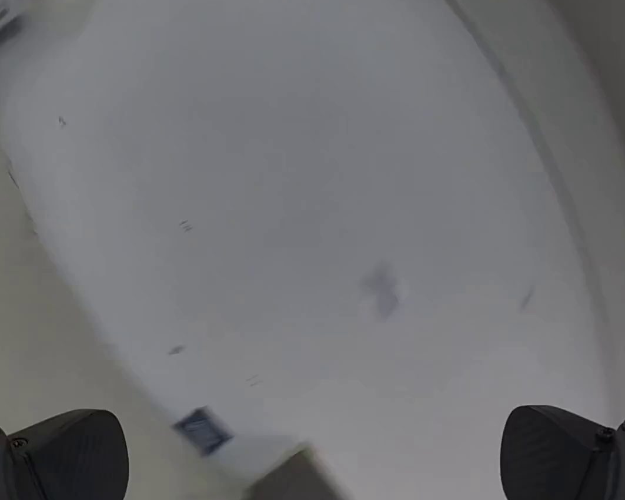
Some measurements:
[request] Find the depth of the spot at [538, 276].
[reply] 187 cm
[request] Would the spot at [584, 332] be more than 100 cm from the camera in this shot?
[reply] Yes
[request] Find the real distance, not the image one, between the spot at [359, 480] and the spot at [304, 262].
[reply] 104 cm
[request] Not the pixel distance, the real one: how far is the spot at [209, 119] from the spot at [89, 47]?
[reply] 68 cm
[request] Taking 70 cm as the threshold, is the spot at [359, 480] beyond it from the camera?
[reply] Yes
[request] What is the Euclidean distance between the spot at [538, 276] and the spot at [584, 332]?
[reply] 95 cm
[request] please estimate depth for the spot at [89, 47]
[reply] 105 cm
[request] How far into the scene is the spot at [304, 262], counting from the camera?
[reply] 130 cm
